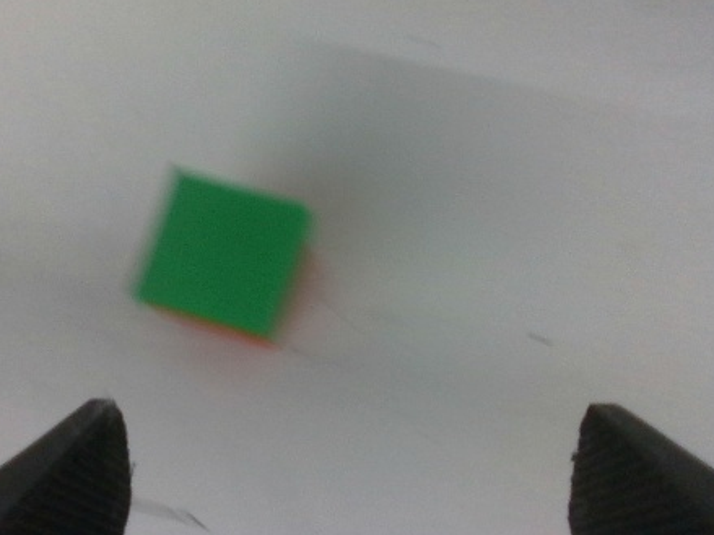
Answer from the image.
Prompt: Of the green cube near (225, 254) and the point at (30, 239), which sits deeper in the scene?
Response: The point at (30, 239) sits farther back.

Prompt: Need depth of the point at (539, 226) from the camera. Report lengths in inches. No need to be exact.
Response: About 14 in from the camera.

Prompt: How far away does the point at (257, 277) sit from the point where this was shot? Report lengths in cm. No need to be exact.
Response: It's roughly 26 cm from the lens.

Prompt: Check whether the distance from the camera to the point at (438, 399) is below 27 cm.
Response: nope

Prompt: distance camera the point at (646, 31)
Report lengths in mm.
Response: Looks like 377 mm.

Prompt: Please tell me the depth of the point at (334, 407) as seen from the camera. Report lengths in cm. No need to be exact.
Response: I'd estimate 35 cm.

